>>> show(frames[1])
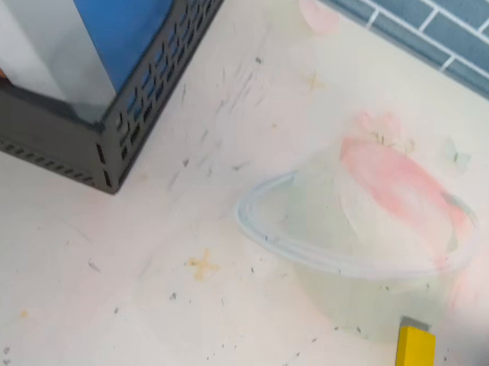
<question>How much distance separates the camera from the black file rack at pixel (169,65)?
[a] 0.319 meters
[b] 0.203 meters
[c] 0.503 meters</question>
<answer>a</answer>
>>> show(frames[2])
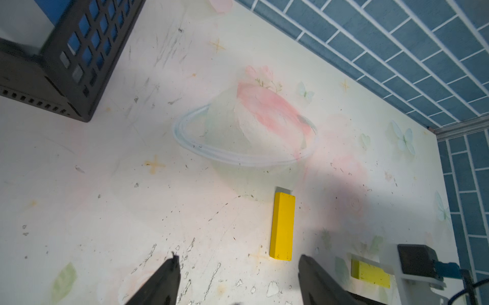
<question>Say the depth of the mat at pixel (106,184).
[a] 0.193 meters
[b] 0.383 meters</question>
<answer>a</answer>
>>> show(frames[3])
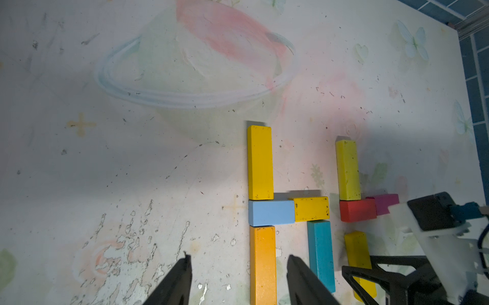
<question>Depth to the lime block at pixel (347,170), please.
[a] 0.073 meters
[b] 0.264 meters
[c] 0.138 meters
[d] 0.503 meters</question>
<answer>b</answer>
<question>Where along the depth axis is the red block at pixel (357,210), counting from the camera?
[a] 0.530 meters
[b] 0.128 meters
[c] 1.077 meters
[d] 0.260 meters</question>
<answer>d</answer>
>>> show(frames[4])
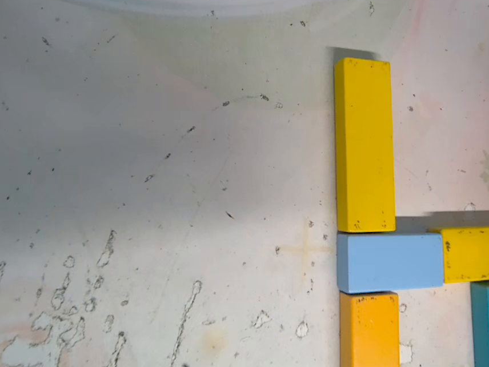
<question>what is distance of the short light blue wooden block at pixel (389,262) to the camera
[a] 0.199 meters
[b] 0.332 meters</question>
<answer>a</answer>
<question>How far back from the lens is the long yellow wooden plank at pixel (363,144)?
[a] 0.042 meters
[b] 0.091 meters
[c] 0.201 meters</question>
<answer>c</answer>
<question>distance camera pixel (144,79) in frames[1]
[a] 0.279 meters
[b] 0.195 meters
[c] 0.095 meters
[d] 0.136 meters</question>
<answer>a</answer>
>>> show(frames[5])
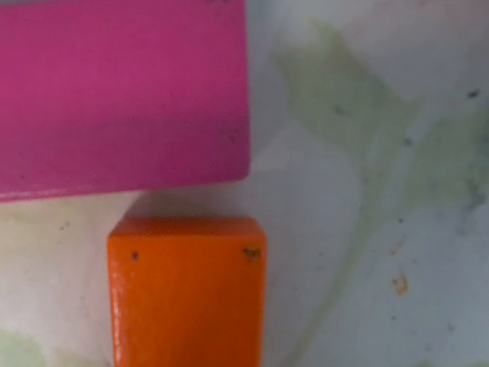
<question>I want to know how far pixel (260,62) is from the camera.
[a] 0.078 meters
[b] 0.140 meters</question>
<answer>a</answer>
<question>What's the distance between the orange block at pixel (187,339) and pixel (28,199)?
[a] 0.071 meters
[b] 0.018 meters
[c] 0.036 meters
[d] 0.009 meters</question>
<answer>c</answer>
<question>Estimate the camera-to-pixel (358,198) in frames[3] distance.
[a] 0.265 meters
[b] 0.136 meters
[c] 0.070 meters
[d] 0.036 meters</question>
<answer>a</answer>
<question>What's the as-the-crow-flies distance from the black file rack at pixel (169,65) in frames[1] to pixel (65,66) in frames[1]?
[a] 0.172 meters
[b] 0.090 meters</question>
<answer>b</answer>
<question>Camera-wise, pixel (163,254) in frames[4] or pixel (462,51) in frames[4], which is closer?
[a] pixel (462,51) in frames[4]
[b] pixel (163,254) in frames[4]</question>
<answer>b</answer>
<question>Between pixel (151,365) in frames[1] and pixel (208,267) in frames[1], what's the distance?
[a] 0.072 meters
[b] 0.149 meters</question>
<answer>a</answer>
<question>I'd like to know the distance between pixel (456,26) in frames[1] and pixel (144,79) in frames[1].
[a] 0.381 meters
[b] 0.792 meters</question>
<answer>a</answer>
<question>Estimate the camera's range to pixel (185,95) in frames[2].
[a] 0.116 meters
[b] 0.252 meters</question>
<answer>b</answer>
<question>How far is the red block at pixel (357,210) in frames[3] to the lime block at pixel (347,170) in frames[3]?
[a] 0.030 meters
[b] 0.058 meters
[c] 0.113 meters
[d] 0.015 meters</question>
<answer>b</answer>
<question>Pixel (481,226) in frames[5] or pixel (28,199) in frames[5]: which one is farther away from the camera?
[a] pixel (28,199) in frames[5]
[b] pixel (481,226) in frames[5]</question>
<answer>b</answer>
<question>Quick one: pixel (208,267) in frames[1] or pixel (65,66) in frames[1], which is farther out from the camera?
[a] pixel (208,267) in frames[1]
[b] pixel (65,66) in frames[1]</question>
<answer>a</answer>
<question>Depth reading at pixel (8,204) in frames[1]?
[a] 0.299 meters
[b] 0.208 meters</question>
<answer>a</answer>
